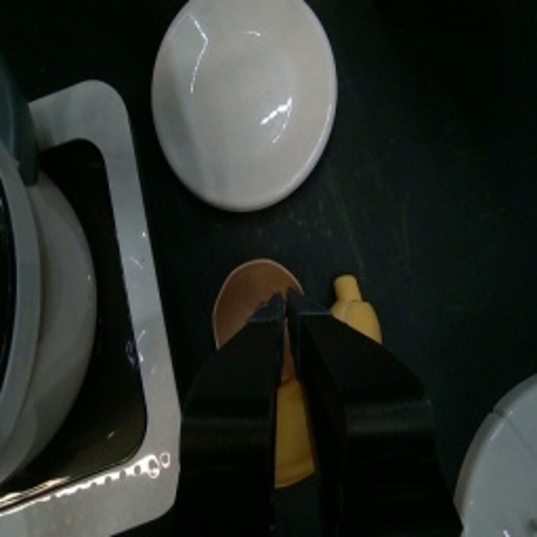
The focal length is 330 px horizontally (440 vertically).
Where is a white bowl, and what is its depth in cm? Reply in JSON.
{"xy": [250, 95], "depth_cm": 17.8}
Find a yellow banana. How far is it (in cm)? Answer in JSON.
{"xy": [349, 313], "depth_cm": 15.6}
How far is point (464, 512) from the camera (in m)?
0.153
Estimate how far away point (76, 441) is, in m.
0.139
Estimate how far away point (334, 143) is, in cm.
18.3
